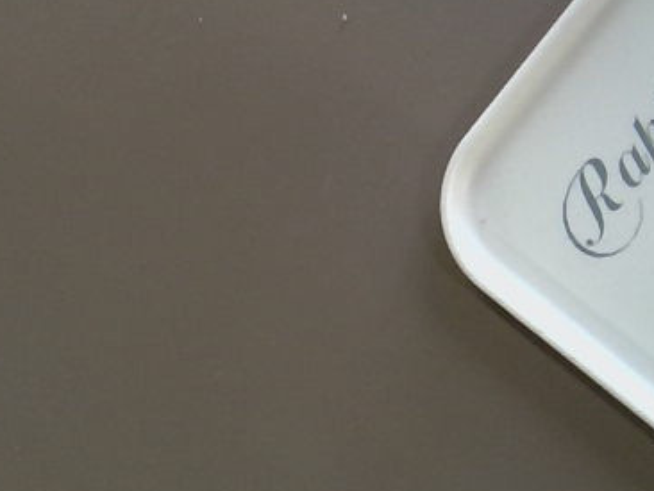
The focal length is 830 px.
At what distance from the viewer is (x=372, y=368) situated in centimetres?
29.1

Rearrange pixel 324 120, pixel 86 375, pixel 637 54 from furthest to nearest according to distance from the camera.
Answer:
1. pixel 86 375
2. pixel 324 120
3. pixel 637 54

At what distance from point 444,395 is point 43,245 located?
158 millimetres

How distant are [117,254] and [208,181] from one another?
45 millimetres

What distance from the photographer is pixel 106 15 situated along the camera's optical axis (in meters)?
0.301

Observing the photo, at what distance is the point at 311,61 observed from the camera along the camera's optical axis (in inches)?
11.36

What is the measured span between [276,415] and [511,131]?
0.130m

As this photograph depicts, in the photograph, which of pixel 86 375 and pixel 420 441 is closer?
pixel 420 441

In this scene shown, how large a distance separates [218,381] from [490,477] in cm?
10.2

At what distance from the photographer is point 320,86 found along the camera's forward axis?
0.288m

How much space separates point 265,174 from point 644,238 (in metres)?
0.129

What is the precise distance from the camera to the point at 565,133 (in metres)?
0.272

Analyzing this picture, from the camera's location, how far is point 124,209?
1.000ft

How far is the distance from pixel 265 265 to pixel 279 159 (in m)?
0.038

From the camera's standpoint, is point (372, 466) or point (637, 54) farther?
point (372, 466)

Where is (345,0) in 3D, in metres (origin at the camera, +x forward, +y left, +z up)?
(0.285, -0.006, 0.084)

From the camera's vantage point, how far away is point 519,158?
275 millimetres

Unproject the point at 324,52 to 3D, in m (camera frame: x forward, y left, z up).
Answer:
(0.287, 0.001, 0.067)

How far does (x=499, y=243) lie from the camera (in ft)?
0.909

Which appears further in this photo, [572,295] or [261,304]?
[261,304]

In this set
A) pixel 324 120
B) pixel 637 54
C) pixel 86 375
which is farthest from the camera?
pixel 86 375

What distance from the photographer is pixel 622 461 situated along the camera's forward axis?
27.7 cm

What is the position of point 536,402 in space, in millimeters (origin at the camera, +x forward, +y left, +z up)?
(281, -71, -53)
